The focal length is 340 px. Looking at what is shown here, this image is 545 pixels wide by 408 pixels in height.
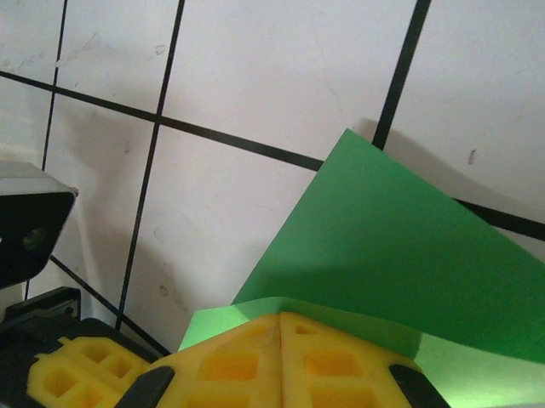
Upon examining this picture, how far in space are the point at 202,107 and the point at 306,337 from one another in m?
0.100

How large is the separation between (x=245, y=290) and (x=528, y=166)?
8.1cm

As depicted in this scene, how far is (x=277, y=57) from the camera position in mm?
118

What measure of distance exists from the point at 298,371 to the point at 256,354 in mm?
11

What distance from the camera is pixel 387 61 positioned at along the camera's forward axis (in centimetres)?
9.8

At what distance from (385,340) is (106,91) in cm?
17.3

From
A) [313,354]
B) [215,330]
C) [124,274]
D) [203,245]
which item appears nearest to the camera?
[313,354]

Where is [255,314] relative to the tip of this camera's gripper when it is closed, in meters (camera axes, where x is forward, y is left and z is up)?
(0.004, 0.007, 0.003)

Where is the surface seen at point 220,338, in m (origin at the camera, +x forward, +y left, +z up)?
(0.075, 0.012, -0.029)

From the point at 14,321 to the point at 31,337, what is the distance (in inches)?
0.74

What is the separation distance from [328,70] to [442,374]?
0.090 metres

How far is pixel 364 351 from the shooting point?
2.67 inches

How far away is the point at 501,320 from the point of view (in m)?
0.065

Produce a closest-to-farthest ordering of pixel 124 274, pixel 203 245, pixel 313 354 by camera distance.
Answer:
pixel 313 354 → pixel 203 245 → pixel 124 274

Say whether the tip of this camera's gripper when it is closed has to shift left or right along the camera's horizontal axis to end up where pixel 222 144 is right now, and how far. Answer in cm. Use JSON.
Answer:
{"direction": "left", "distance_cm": 2.1}

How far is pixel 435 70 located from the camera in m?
0.091

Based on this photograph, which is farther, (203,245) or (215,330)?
(203,245)

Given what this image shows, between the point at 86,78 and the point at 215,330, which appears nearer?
the point at 215,330

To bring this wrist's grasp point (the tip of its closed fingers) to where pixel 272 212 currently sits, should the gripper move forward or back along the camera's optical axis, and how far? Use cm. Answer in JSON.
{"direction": "forward", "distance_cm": 2.7}

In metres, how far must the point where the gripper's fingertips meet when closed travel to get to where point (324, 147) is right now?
0.058

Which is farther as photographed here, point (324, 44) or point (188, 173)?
point (188, 173)

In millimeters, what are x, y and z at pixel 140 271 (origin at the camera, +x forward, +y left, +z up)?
(161, 63, -31)

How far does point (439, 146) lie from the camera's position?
0.091 metres

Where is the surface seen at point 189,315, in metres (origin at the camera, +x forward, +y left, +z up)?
(0.144, 0.035, -0.046)

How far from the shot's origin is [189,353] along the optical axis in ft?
0.227

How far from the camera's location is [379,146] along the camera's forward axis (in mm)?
100

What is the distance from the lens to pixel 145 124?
156 mm
